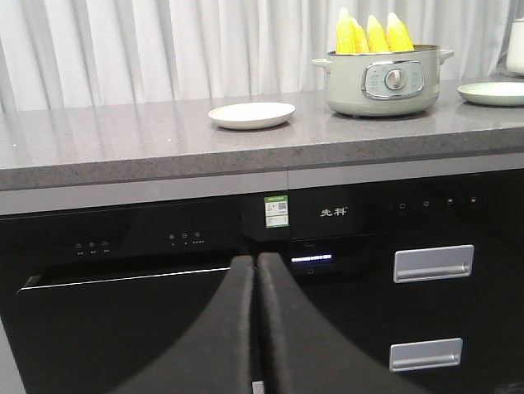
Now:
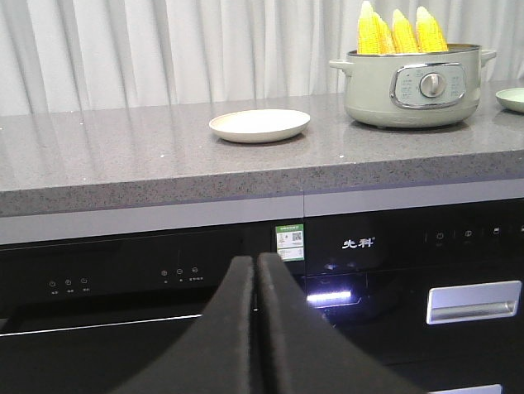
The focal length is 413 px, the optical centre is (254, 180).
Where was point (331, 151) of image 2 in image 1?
[310, 135]
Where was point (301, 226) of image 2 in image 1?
[285, 197]
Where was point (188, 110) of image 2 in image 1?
[190, 105]
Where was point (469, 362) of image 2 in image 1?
[432, 317]
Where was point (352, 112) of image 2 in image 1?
[331, 104]
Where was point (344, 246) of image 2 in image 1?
[322, 214]
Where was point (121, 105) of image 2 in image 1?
[129, 101]
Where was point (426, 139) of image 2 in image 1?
[391, 125]
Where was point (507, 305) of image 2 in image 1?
[463, 267]
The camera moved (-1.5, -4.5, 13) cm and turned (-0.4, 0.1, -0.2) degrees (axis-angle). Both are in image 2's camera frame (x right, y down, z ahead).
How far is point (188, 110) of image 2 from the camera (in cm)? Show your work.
Match in image 1: (190, 105)
Lens distortion: small
Corrected for the turn = (190, 105) rotated by (0.4, -0.1, 0.2) degrees = (189, 102)
Parallax in y = 102 - 110 = -8 px, too small to triangulate
Estimated depth ≈ 110.1 cm
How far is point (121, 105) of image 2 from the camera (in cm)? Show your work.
Match in image 1: (129, 101)
Lens distortion: small
Corrected for the turn = (129, 101) rotated by (0.4, -0.1, 0.2) degrees = (128, 98)
Parallax in x = 128 - 121 = 7 px, too small to triangulate
Estimated depth ≈ 119.8 cm
